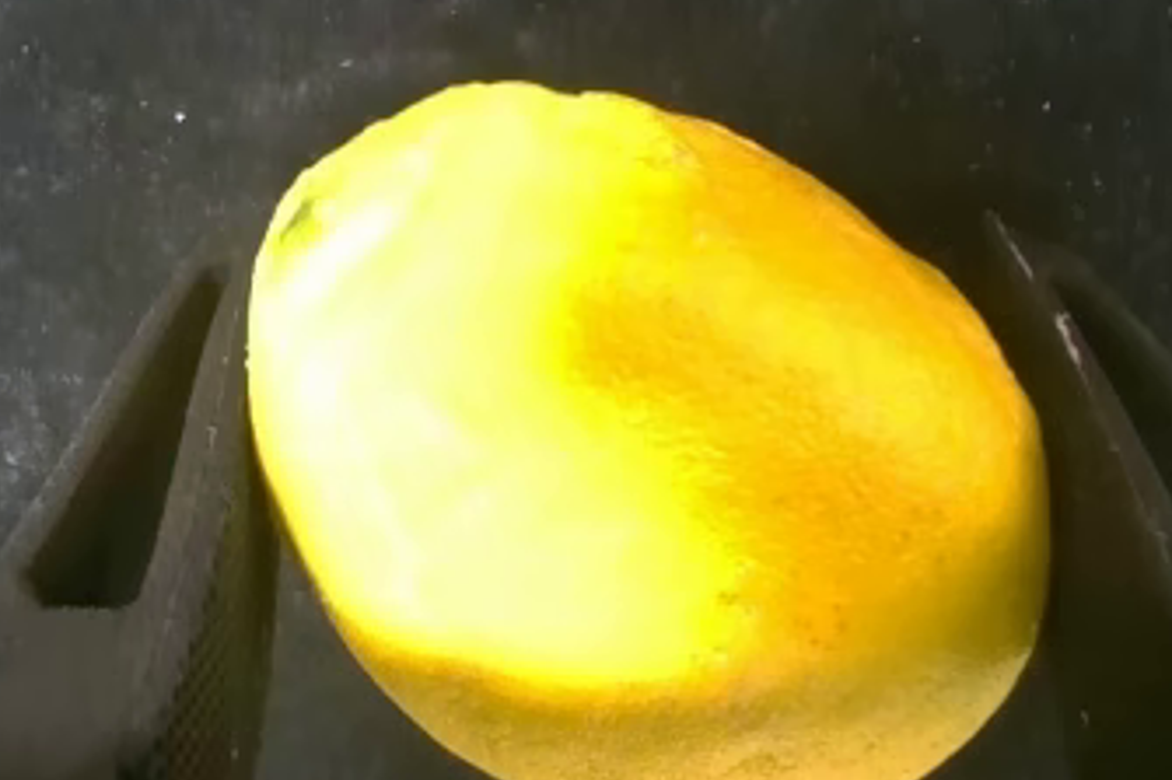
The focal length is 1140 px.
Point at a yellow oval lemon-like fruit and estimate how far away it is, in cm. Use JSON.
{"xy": [648, 438], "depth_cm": 8.1}
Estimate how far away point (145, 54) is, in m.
0.117
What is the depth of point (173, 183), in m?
0.123
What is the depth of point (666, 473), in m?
0.081
